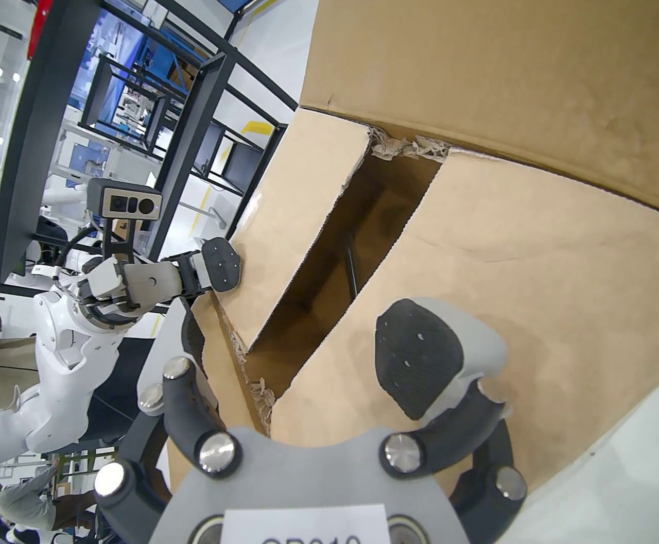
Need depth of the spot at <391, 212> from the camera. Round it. Estimated at 13 inches.
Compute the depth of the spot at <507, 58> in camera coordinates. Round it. It's roughly 4 inches from the lens.
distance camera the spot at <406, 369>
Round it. It's roughly 3 inches from the lens.
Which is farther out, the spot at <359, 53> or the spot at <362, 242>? The spot at <362, 242> sits farther back.
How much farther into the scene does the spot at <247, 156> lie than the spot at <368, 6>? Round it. Depth difference is 65 inches.
